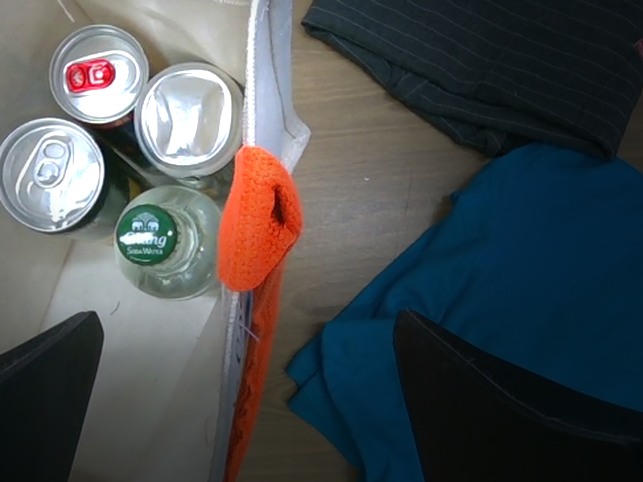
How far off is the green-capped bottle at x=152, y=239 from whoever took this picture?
~22.6 centimetres
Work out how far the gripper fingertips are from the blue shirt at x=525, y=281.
~28.9 centimetres
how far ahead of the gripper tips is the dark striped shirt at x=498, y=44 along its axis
~28.1 centimetres
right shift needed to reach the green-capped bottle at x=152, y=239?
No
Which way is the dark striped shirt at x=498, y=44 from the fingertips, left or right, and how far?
Right: 18.0 centimetres
